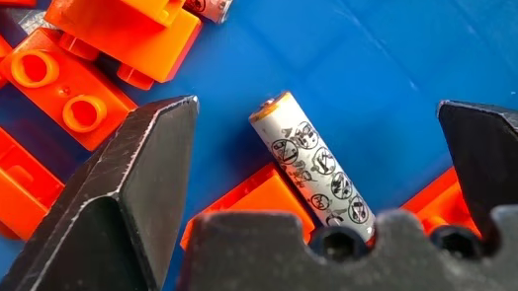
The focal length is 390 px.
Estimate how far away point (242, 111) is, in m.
0.119
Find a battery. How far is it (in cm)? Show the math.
Pixel: (282, 124)
Edges: (295, 186), (334, 159)
Span in the image = √((334 − 295)² + (186 − 159)²) = 47 px
Actual span ≈ 1.4 cm
Distance from the camera = focal length × actual span / span in the image = 390 × 1.4 / 47 = 11.6 cm
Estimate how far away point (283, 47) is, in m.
0.118
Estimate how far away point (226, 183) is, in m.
0.120
